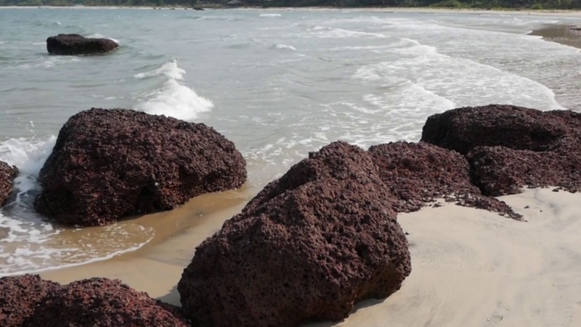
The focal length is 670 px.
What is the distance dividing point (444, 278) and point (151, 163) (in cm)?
335

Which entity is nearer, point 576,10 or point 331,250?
point 331,250

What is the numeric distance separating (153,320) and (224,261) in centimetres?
55

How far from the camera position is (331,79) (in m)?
16.8

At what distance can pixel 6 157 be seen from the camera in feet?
28.5

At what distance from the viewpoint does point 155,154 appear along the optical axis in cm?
690

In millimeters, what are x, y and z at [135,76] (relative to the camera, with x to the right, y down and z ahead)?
(-4357, -2460, 18635)

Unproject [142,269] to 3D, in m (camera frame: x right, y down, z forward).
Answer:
(-1.20, 0.85, 5.44)

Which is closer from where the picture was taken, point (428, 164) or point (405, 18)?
point (428, 164)

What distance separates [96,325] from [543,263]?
3.13 m

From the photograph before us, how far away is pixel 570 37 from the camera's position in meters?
32.2

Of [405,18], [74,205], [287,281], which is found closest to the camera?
[287,281]

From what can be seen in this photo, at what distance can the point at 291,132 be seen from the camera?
10466 millimetres

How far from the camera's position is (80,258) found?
5744 millimetres

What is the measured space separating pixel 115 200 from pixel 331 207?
3.03 metres

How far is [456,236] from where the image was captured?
216 inches

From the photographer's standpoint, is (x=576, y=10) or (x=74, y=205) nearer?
(x=74, y=205)

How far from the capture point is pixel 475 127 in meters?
7.92

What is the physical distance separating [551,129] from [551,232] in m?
2.67

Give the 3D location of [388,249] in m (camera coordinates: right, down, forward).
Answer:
(0.62, 0.54, 4.27)

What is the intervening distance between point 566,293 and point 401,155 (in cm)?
300

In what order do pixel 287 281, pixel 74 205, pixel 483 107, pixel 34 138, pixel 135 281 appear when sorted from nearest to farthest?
pixel 287 281 → pixel 135 281 → pixel 74 205 → pixel 483 107 → pixel 34 138

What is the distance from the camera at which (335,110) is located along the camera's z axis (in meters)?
12.3
